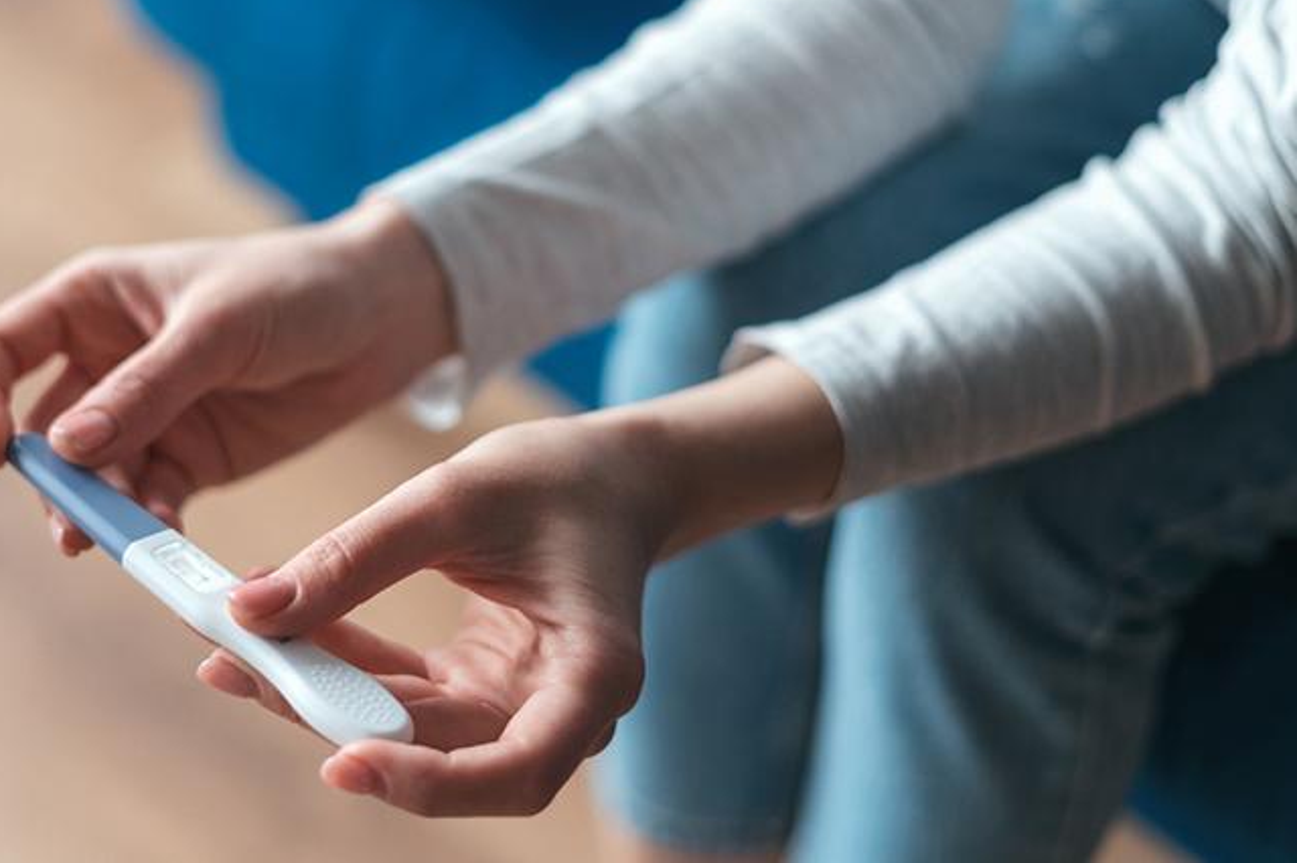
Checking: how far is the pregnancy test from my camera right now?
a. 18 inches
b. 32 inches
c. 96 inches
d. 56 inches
b.
